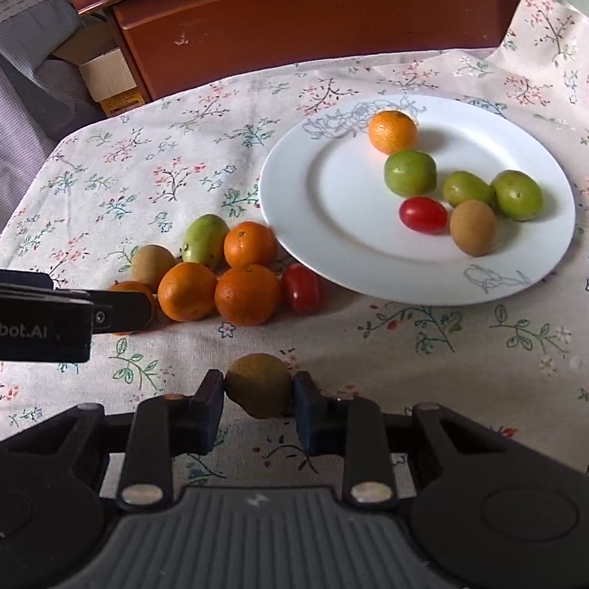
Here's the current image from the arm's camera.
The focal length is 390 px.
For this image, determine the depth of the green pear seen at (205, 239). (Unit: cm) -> approximately 21.4 cm
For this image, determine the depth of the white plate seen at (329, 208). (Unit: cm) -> approximately 22.5 cm
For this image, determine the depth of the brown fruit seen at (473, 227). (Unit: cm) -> approximately 16.8 cm
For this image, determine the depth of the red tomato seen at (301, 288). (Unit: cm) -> approximately 18.3 cm
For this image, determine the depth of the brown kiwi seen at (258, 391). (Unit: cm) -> approximately 13.4 cm
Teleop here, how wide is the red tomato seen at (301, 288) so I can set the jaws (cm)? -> approximately 2.0 cm
